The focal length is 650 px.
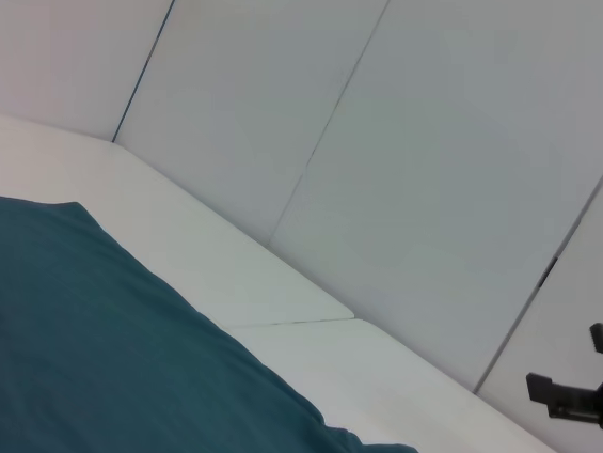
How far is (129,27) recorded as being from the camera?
111.3cm

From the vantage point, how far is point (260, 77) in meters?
1.062

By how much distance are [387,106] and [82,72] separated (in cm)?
51.5

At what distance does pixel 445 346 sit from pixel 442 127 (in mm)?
300

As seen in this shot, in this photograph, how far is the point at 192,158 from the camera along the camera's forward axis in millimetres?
1122

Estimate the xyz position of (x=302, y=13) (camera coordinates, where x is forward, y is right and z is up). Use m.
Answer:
(1.029, 0.002, 0.337)

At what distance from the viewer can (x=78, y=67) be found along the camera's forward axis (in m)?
1.074

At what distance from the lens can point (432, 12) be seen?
3.022ft

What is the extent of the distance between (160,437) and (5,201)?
14.63 inches

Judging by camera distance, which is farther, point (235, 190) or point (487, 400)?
point (235, 190)

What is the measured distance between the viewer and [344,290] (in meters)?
0.964

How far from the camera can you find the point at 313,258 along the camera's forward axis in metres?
0.994

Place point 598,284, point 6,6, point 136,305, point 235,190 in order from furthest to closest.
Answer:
point 235,190 > point 6,6 > point 598,284 > point 136,305

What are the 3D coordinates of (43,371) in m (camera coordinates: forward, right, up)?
(0.443, -0.175, -0.098)

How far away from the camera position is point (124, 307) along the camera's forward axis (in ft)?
1.936

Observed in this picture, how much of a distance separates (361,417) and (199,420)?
0.200 m

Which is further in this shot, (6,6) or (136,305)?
(6,6)

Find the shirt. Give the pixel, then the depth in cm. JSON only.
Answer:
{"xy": [90, 366], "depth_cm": 47.3}
